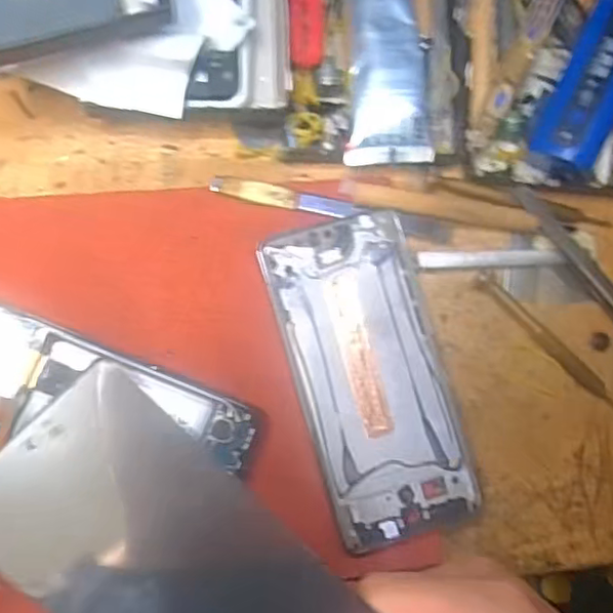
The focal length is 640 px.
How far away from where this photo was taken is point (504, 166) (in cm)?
35.5

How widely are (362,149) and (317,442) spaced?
0.151 metres

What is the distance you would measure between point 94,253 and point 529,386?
0.777 feet

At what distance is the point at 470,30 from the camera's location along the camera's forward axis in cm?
35.5

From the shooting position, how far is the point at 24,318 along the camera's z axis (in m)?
0.299

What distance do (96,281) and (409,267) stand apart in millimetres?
159

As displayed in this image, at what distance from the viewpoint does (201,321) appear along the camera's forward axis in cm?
31.9

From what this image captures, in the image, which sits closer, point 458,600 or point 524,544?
point 458,600

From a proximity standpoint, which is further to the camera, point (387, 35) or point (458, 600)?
point (387, 35)

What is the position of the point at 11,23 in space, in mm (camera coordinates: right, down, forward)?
(-125, -120, 272)

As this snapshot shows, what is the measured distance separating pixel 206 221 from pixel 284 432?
0.114 meters

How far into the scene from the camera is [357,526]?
306 mm

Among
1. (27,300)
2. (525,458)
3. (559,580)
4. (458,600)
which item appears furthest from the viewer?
(559,580)

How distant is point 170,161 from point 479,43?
17.8cm

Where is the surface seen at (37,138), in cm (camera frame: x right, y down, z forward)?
(-13.9, -8.6, 32.9)

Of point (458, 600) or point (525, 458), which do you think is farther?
point (525, 458)

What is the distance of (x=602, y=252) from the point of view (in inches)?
14.10

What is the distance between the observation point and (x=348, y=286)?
12.88 inches

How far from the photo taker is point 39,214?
321 millimetres

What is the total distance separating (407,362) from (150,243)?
0.144 meters

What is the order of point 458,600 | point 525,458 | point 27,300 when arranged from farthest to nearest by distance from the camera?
1. point 525,458
2. point 27,300
3. point 458,600

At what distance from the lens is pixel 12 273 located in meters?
0.309

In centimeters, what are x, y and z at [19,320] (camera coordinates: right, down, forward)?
(-13.6, 0.7, 29.8)
